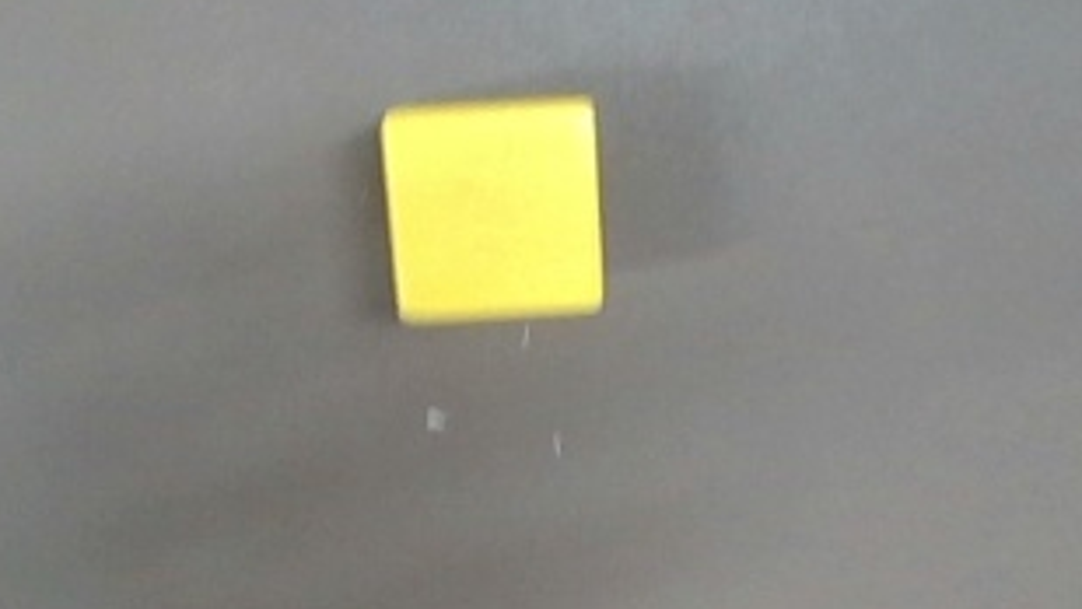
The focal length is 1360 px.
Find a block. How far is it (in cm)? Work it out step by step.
Position in the image: (491, 208)
Opposite edges: (381, 216), (605, 205)
Span in the image = √((605 − 381)² + (216 − 205)²) = 224 px
Real span ≈ 5.5 cm
Distance from the camera = focal length × real span ÷ span in the image = 1360 × 5.5 ÷ 224 = 33.4 cm
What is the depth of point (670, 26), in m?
0.35
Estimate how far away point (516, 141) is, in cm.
32.6
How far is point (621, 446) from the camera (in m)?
0.39
